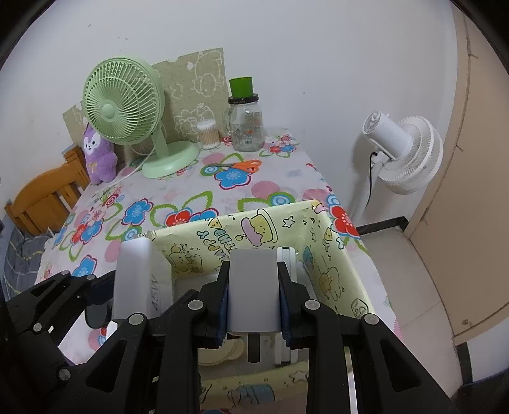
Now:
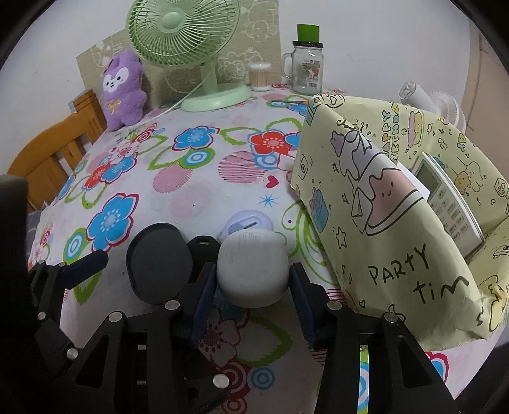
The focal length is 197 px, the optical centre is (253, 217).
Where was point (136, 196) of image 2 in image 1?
[96, 260]
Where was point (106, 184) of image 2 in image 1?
[83, 243]
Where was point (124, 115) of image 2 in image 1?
[101, 175]
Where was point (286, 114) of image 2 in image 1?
[209, 185]
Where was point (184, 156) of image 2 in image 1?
[125, 231]
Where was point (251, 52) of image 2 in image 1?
[202, 108]
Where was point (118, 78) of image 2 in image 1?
[93, 142]
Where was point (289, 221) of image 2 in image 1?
hidden
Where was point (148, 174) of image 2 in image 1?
[104, 244]
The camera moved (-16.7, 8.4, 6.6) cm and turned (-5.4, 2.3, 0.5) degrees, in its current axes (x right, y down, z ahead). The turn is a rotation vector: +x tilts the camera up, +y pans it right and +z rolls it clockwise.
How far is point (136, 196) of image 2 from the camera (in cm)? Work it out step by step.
Same point in image 1: (96, 260)
Lens distortion: too large to triangulate
Depth by eye ≈ 20.7 cm
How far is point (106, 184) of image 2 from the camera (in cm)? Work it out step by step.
Same point in image 1: (83, 243)
Lens distortion: too large to triangulate
Depth by eye ≈ 23.6 cm
